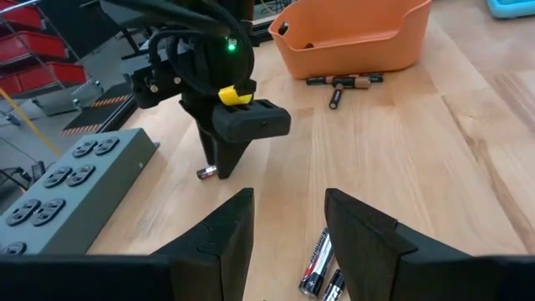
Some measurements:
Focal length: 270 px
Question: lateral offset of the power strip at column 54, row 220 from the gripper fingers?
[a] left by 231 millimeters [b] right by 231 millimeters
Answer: a

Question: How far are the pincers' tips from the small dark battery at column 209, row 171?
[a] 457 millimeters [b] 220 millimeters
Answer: b

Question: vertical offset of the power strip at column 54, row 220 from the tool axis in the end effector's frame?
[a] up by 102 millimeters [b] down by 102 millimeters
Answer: b

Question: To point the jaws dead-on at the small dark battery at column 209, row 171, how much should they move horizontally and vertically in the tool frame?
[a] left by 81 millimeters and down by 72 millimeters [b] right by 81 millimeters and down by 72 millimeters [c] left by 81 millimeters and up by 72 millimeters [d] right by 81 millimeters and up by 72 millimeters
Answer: a

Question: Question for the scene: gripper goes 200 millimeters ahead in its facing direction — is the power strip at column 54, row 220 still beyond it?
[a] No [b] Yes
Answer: a

